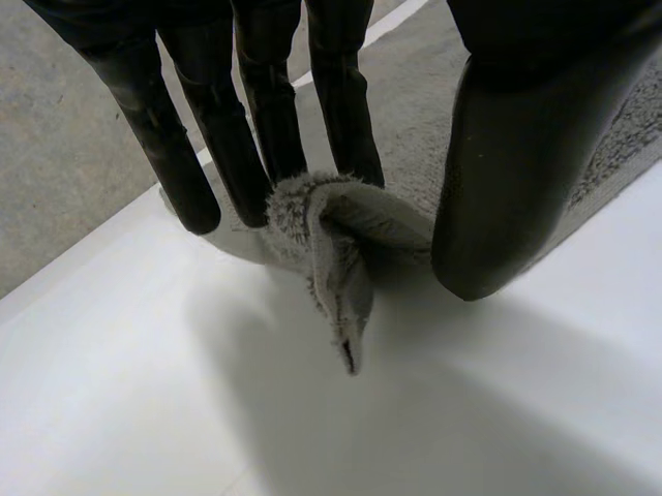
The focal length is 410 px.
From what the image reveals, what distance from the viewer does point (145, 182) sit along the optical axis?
0.58m

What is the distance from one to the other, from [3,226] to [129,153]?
0.18 metres

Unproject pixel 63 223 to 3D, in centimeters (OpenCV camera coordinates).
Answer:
(-36.1, -3.7, 54.2)

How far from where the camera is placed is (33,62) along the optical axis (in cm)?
48.9

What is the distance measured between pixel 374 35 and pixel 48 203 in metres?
0.53

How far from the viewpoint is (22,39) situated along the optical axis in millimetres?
478

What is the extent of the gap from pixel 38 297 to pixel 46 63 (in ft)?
0.95

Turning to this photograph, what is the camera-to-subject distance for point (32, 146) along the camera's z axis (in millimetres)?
505

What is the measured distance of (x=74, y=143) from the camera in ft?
1.73

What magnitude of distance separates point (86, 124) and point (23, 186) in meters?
0.11

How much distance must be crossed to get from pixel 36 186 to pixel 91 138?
91 mm

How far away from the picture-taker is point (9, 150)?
0.49m

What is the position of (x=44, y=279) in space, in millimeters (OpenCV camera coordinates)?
(-344, 34, 483)

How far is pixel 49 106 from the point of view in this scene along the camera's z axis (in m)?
0.51

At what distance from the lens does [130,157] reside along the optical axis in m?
0.57

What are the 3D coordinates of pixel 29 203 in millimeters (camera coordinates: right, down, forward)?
(-389, -62, 518)

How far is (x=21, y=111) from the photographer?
0.49m

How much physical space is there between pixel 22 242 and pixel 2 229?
2.5 centimetres
